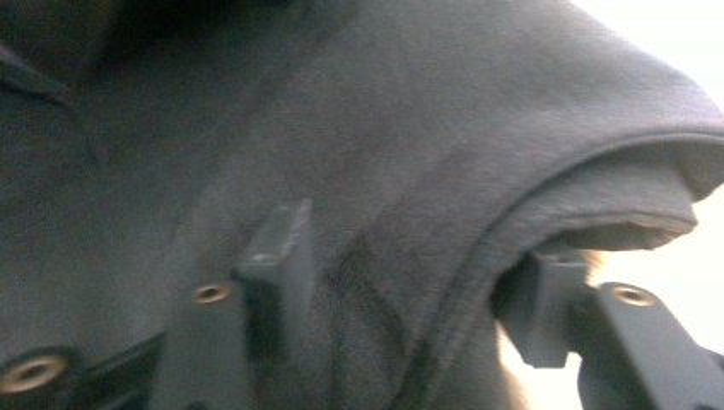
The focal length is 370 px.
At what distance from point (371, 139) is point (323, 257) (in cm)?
4.6

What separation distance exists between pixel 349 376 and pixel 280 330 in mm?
23

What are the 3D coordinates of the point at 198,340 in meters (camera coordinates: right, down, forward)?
(-0.026, 0.022, 0.060)

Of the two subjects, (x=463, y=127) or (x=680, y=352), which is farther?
(x=463, y=127)

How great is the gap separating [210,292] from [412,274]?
0.045 meters

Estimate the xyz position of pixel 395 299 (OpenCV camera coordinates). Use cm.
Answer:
(0.8, 2.3, 9.0)

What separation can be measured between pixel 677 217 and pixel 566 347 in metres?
0.041

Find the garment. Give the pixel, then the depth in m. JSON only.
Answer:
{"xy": [385, 128], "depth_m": 0.130}

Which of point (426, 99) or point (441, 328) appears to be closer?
point (441, 328)

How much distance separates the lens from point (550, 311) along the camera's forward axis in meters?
0.078

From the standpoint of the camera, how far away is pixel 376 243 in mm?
103

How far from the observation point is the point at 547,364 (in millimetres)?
82

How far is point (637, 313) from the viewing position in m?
0.066

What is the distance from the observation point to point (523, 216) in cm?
8.2

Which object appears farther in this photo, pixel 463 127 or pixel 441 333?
pixel 463 127

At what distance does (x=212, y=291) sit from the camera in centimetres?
7.1

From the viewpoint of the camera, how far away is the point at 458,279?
0.276ft

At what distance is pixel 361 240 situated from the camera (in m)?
0.109
